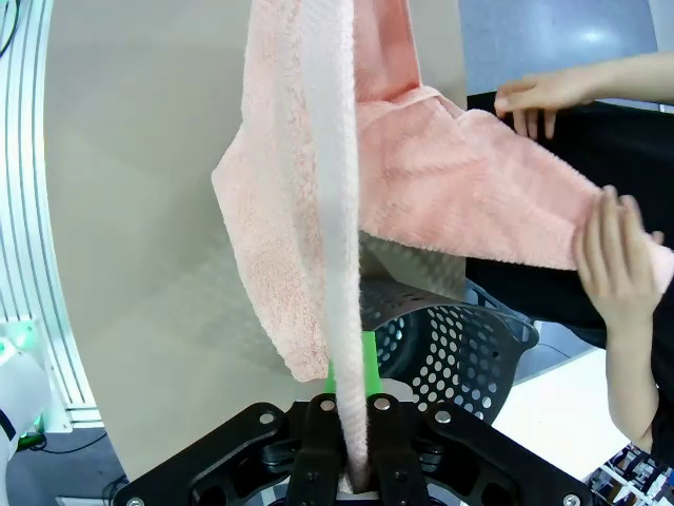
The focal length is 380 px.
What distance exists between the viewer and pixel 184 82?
1.337 feet

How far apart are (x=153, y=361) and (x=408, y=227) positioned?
387mm

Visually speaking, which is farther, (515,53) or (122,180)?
(515,53)

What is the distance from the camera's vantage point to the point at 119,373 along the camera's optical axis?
0.457m

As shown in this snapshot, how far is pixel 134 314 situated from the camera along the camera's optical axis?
0.449 m

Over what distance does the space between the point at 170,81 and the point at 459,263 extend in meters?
0.491

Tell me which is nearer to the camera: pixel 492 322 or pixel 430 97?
pixel 492 322

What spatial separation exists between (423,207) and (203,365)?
363 mm

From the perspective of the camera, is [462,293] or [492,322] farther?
[462,293]

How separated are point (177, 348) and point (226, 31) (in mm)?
422

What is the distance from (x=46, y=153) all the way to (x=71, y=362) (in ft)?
1.289

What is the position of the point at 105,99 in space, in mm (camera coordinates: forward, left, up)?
(380, 288, 196)

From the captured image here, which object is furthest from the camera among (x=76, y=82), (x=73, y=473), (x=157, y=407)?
(x=73, y=473)

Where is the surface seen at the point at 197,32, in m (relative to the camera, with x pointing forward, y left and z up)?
(0.396, 0.177, 0.284)

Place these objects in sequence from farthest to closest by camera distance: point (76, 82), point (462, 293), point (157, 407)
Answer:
point (462, 293)
point (157, 407)
point (76, 82)

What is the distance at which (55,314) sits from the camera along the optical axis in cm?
53.3

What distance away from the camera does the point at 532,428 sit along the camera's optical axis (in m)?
0.777

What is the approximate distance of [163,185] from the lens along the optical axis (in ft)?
1.406

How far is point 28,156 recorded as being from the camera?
465 millimetres

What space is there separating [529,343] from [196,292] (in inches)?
15.91

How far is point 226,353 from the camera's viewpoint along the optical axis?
500 millimetres

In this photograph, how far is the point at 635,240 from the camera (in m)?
0.302

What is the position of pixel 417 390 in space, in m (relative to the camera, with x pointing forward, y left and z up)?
(0.560, -0.123, -0.205)
